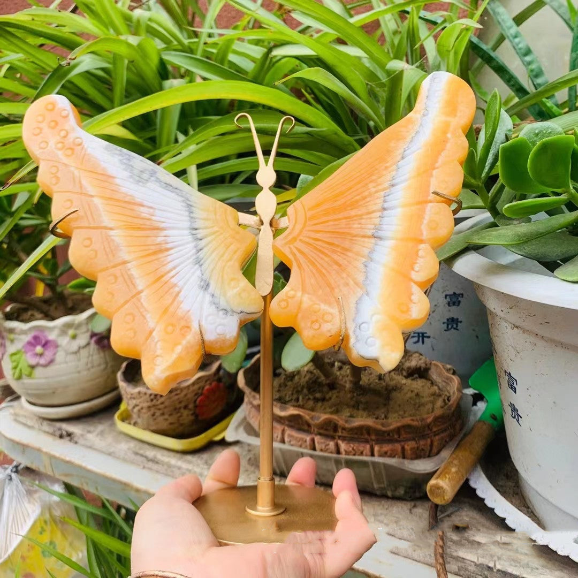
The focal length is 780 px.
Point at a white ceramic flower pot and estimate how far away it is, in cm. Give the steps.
Position in the image: (455, 322)
Edges: (462, 211), (462, 382)
Size in the image = 382 - 211 = 171 px
Real size ~ 17.5 cm
Depth = focal length * real size / size in the image = 780 * 17.5 / 171 = 79.8 cm
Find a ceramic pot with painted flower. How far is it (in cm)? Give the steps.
Position in the image: (180, 400)
Edges: (124, 401), (240, 398)
Size in the image = sqrt((240 - 124)**2 + (401 - 398)**2) = 116 px
Real size ~ 11.5 cm
Depth = focal length * real size / size in the image = 780 * 11.5 / 116 = 77.3 cm
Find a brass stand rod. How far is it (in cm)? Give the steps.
Position in the image: (267, 414)
Edges: (265, 510), (268, 293)
Size in the image = sqrt((268 - 265)**2 + (510 - 293)**2) = 217 px
Real size ~ 14.9 cm
Depth = focal length * real size / size in the image = 780 * 14.9 / 217 = 53.6 cm
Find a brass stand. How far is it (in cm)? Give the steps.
Position in the image: (266, 497)
Edges: (243, 113), (266, 540)
Size in the image = sqrt((266 - 243)**2 + (540 - 113)**2) = 428 px
Real size ~ 29.2 cm
Depth = focal length * real size / size in the image = 780 * 29.2 / 428 = 53.2 cm
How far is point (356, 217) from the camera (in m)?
0.502
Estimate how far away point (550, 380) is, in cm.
55.0
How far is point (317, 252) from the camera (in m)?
0.499
